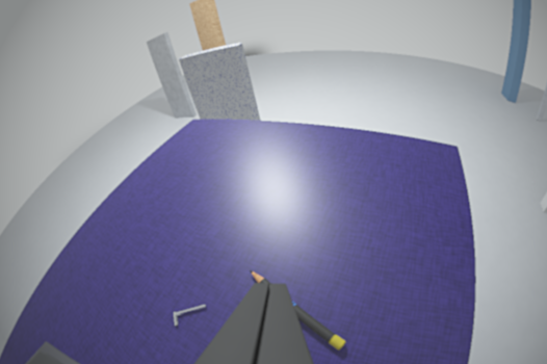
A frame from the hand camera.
In the direction the gripper is pointing, how far off is the hex key at (187,311)?
Options: 9 cm | 4 cm
-> 9 cm
Alignment to the hex key at (187,311), two components please: lateral and vertical.
Options: left by 10 cm, down by 11 cm | right by 10 cm, up by 11 cm | left by 10 cm, up by 11 cm | right by 10 cm, down by 11 cm
-> left by 10 cm, down by 11 cm
The pen at (310,321) — how much sideways and how much up or down to line up?
Options: right by 3 cm, up by 9 cm | right by 3 cm, down by 9 cm | left by 3 cm, up by 9 cm | left by 3 cm, down by 9 cm
-> right by 3 cm, down by 9 cm
